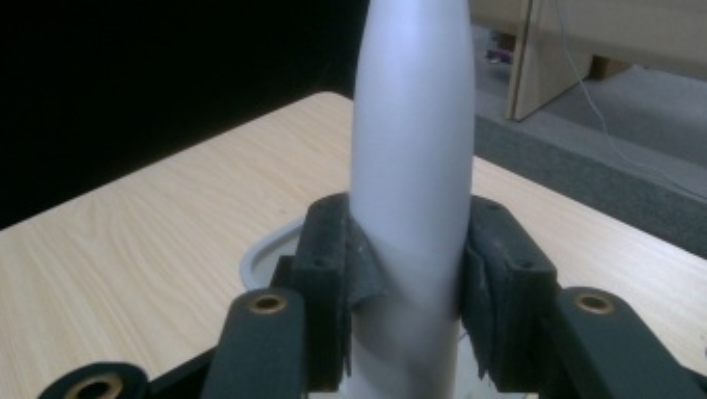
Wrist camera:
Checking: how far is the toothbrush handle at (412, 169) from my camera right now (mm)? roughly 84 mm
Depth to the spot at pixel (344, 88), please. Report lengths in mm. roughly 1367 mm
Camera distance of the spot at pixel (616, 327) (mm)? roughly 63 mm
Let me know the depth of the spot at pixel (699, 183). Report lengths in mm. roughly 1269 mm
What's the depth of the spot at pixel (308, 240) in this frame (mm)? roughly 82 mm
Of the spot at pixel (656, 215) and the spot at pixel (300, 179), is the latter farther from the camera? no
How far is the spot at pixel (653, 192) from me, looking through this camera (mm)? roughly 1263 mm
